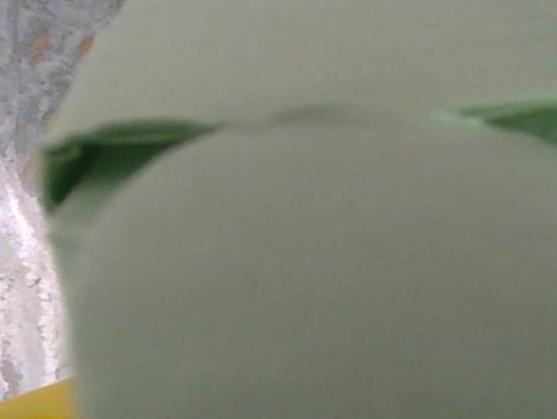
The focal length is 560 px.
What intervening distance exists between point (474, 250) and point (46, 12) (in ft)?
0.346

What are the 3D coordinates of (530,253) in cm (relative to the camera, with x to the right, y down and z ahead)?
(2.1, 0.4, 4.6)

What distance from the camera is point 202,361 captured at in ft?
0.142

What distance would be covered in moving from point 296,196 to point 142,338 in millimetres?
17

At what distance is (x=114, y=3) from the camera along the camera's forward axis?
118 mm

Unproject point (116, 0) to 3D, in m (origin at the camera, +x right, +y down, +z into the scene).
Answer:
(-0.034, -0.044, 0.117)

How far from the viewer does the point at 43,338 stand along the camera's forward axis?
17.2 cm

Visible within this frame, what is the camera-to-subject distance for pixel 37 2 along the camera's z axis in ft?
0.377

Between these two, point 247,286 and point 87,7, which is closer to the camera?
point 247,286

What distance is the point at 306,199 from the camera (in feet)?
0.160

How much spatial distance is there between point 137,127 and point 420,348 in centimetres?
3.1

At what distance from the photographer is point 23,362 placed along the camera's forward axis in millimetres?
176

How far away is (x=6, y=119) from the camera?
12.9 centimetres

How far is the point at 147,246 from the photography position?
0.157ft

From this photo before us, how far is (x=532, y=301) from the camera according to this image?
44 mm

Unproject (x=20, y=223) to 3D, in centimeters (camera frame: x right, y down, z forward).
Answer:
(-6.5, 0.3, 14.7)

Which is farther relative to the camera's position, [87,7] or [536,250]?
[87,7]

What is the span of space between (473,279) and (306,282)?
0.014 meters

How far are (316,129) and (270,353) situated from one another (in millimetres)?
21

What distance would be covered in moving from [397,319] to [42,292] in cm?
14.0
